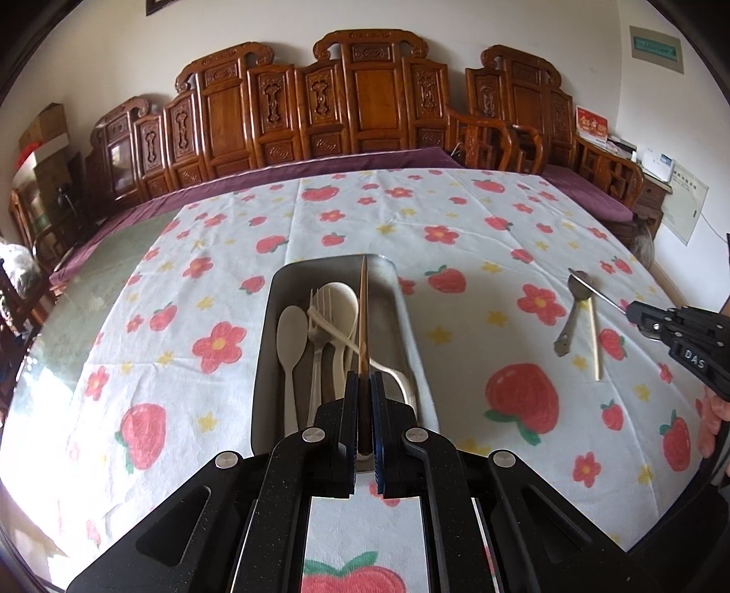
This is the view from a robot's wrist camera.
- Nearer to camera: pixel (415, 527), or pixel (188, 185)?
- pixel (415, 527)
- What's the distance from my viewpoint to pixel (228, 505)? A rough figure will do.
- 5 cm
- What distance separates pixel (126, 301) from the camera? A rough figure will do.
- 35 cm
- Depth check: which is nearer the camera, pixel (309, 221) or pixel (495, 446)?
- pixel (495, 446)
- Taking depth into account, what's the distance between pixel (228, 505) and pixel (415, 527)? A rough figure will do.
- 17 cm
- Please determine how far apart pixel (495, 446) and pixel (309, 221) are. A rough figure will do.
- 42 cm
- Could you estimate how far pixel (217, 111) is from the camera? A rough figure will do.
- 94 cm
